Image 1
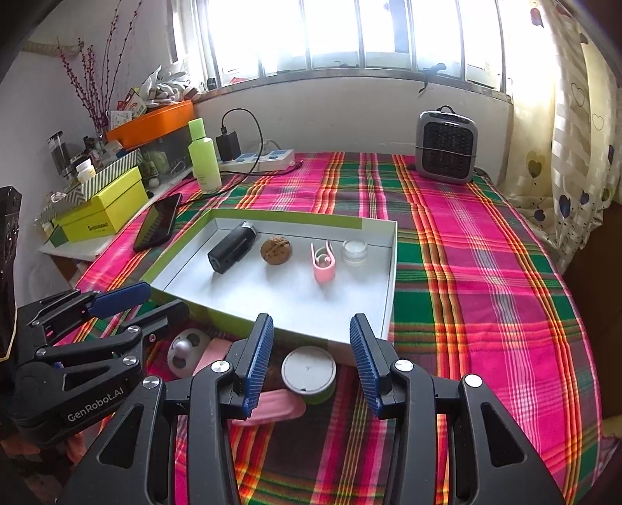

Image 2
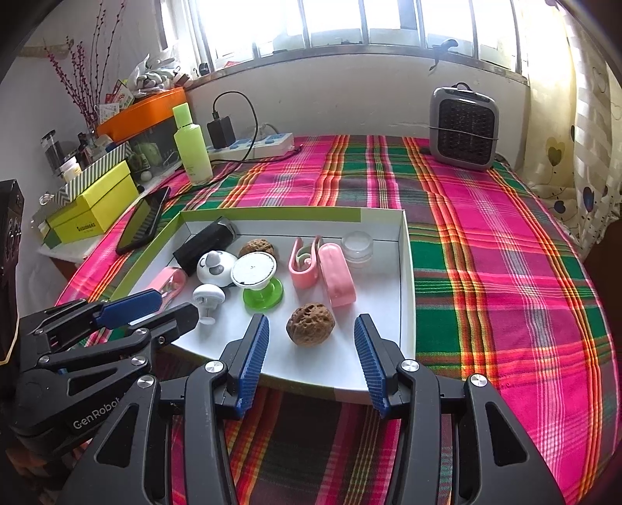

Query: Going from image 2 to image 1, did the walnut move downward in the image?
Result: no
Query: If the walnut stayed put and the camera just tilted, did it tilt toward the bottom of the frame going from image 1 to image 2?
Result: no
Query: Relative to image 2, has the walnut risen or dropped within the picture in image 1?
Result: risen
